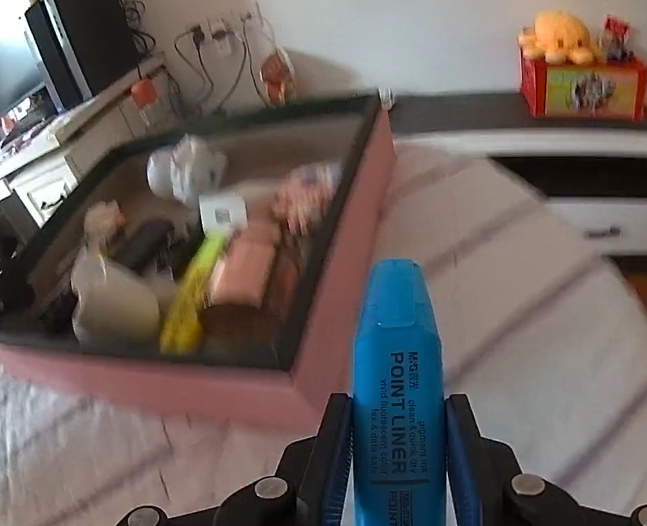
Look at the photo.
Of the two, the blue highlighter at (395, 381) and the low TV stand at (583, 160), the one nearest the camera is the blue highlighter.
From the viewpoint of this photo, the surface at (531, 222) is 23.5 centimetres away.
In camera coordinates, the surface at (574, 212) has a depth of 92.4 centimetres.
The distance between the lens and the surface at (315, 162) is 35.0 centimetres.
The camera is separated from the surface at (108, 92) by 104.5 centimetres.
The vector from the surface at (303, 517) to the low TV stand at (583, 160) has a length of 104.8 centimetres.
